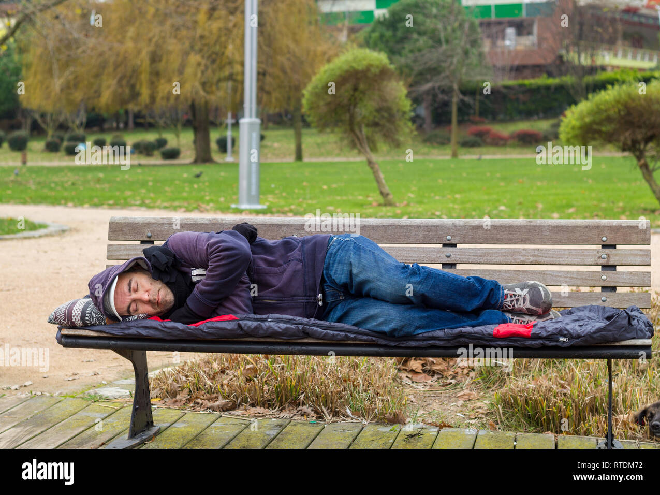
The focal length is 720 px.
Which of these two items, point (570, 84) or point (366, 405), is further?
point (570, 84)

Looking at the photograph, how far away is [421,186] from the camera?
745 inches

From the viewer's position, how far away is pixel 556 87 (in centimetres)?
4202

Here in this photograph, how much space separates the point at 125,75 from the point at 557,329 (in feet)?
87.2

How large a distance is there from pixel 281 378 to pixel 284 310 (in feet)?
1.92

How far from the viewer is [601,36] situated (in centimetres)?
4289

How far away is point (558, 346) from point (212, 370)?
198 cm

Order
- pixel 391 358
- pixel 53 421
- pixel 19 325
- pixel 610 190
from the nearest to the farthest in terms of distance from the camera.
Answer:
pixel 53 421, pixel 391 358, pixel 19 325, pixel 610 190

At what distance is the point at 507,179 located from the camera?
20453 mm

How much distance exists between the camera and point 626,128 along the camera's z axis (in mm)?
12694

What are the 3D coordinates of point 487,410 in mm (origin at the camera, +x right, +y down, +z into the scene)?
(805, 833, 3675)

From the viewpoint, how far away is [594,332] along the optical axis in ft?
9.03

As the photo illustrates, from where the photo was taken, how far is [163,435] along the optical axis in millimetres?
3342

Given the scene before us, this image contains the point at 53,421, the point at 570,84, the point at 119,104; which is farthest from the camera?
the point at 570,84

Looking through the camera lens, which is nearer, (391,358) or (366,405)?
(366,405)

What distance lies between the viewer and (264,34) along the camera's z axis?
27.1 metres

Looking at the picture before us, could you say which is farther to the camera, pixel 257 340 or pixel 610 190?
pixel 610 190

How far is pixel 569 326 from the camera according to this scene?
2835 millimetres

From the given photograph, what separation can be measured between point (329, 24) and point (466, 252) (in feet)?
140

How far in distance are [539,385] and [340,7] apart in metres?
52.9

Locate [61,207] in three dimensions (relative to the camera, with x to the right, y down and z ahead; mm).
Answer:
(-5496, -810, 14721)

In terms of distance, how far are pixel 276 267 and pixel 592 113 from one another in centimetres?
1099

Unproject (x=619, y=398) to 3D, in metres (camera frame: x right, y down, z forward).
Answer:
(1.40, 0.73, 3.47)
